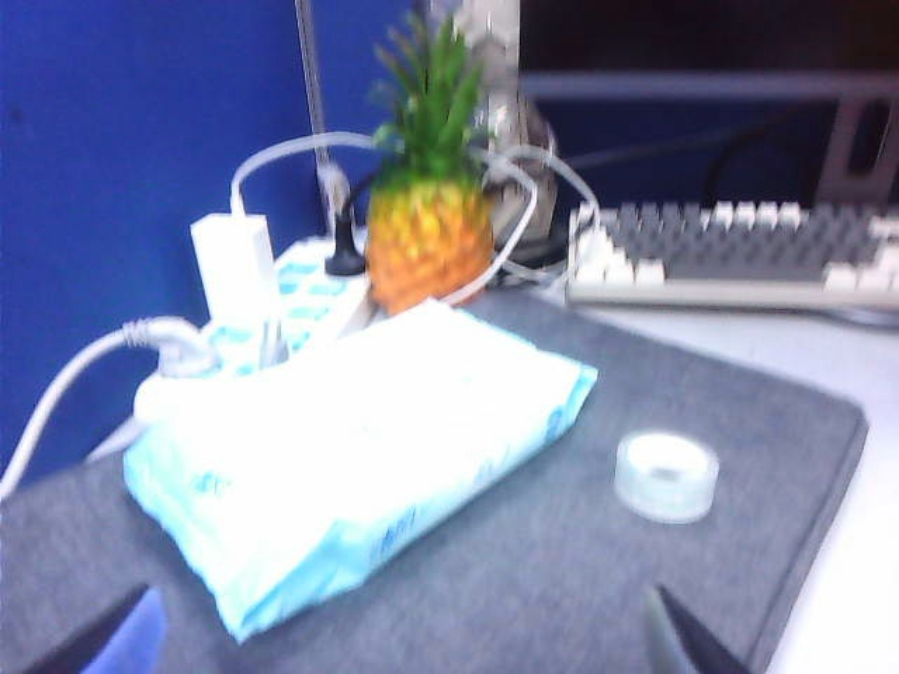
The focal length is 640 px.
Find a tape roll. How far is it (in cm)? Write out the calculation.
Location: (667, 476)
Edges: (616, 467), (715, 487)
Apparent span = sqrt((715 - 616)**2 + (487 - 467)**2) = 101 px
True span ~ 4.5 cm
Distance = focal length * true span / apparent span = 640 * 4.5 / 101 = 28.5 cm
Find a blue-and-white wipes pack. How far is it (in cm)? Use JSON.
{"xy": [351, 455], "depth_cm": 26.9}
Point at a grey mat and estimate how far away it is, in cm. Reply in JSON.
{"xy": [590, 532], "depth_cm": 28.3}
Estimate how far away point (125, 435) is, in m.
0.375
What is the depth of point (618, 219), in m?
0.593
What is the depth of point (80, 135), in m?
0.356
